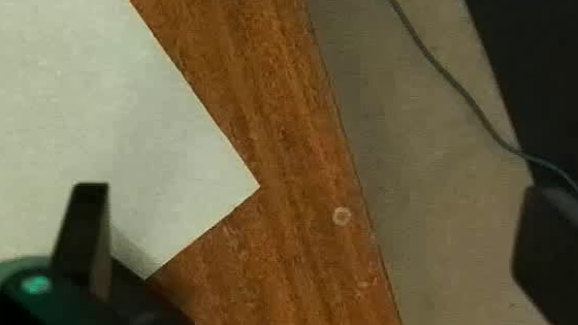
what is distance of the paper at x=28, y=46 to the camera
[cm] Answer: Roughly 48.9 cm.
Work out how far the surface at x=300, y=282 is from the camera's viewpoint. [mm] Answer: Roughly 596 mm.
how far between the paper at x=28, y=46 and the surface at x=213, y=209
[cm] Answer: Roughly 17.8 cm.
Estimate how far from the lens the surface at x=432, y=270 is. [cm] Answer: Roughly 147.8 cm.
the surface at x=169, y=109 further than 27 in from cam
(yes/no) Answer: No.
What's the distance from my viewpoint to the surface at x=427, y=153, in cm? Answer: Roughly 143.2 cm.
